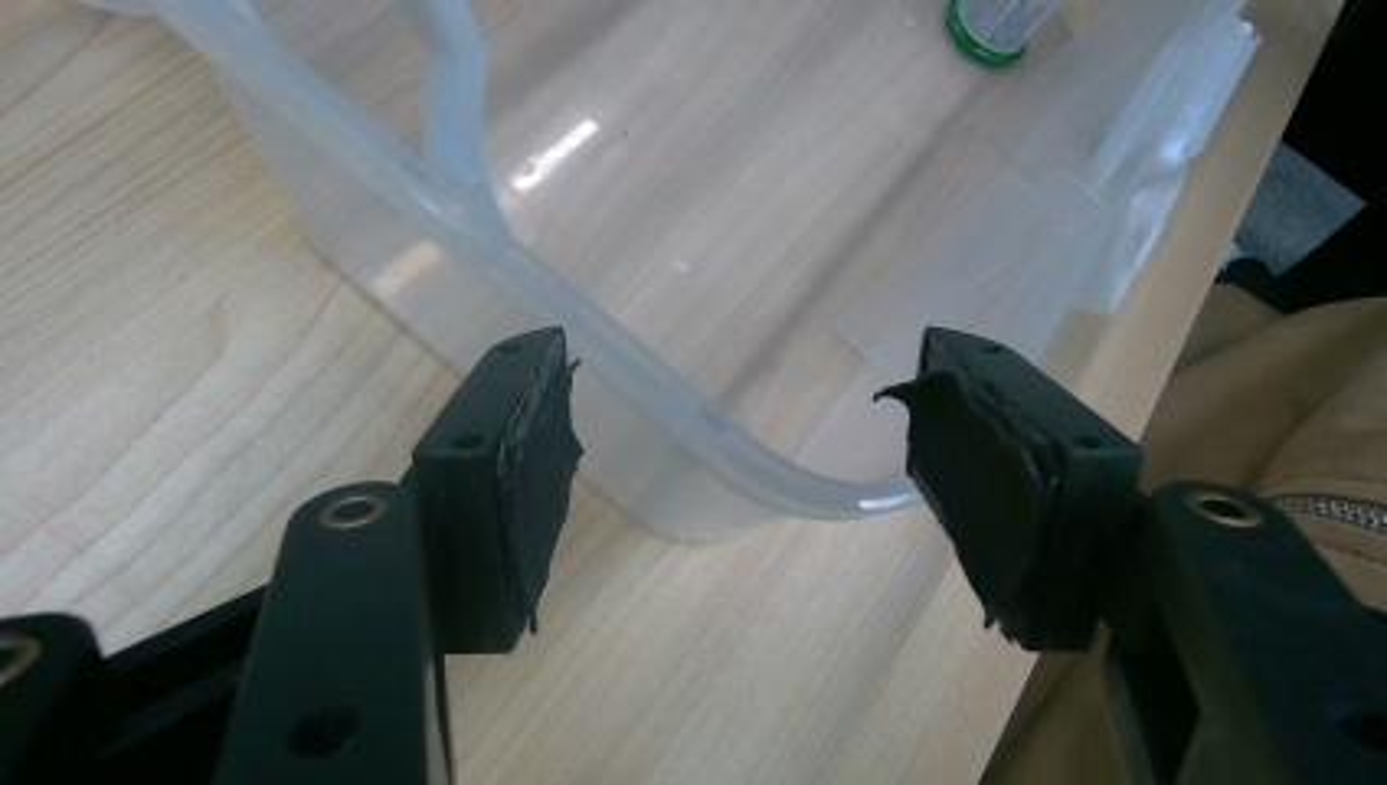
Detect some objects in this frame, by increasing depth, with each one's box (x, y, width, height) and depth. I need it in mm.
clear plastic bin: [98, 0, 1158, 540]; 247 mm
clear plastic bag: [844, 0, 412, 370]; 296 mm
green bottle cap: [945, 0, 82, 69]; 297 mm

